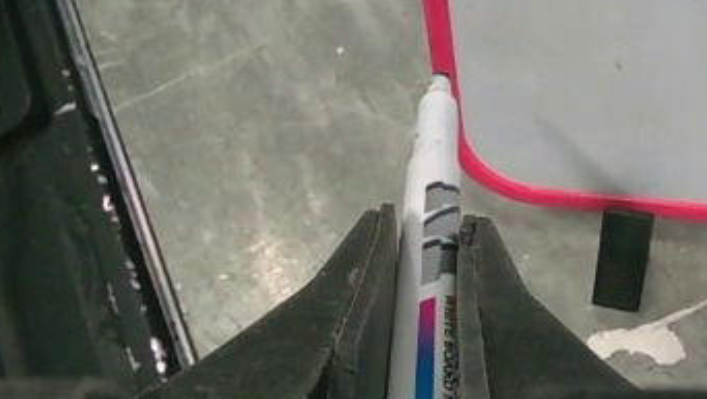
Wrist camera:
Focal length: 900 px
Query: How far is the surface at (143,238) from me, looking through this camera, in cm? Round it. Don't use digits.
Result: thirty centimetres
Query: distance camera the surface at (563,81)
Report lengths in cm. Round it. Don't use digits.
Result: twenty-two centimetres
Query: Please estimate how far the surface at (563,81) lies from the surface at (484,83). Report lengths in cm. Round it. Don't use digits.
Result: two centimetres
